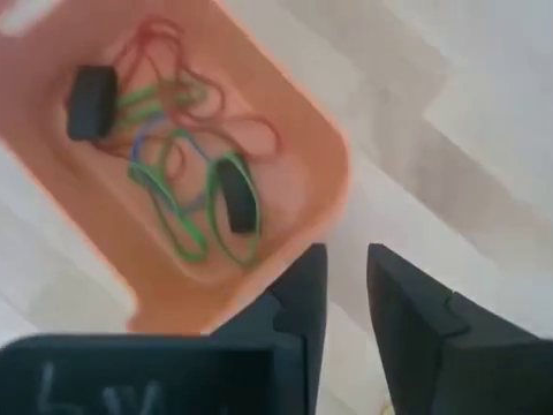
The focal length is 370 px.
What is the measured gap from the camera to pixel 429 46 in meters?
0.262

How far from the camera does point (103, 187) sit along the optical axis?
0.265m

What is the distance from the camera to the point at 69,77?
10.66 inches

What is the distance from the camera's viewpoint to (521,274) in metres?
0.245

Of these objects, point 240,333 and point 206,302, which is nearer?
point 240,333

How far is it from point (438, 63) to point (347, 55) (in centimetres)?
6.6

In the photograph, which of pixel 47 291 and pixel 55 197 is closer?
pixel 55 197

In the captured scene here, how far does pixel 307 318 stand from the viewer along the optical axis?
69 mm

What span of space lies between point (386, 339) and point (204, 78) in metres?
0.229

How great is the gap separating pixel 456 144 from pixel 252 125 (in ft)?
0.475

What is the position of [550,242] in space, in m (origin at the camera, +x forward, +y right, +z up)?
(0.245, 0.192, -0.025)

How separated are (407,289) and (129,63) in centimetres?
26.4

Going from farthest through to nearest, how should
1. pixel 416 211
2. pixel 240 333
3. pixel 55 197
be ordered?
pixel 416 211 > pixel 55 197 > pixel 240 333

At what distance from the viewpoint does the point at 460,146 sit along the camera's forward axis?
25.5cm

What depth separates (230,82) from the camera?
26.3 cm

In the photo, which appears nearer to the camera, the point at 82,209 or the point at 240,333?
the point at 240,333

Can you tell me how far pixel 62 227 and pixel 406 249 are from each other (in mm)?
238

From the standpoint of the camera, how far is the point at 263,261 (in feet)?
0.831

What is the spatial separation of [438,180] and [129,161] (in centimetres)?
21.5

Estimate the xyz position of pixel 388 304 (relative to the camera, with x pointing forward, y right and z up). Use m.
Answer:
(0.087, 0.027, -0.023)

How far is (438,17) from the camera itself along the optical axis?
26.3 cm

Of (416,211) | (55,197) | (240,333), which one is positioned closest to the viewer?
(240,333)

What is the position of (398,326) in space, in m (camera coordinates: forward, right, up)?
(0.081, 0.027, -0.026)
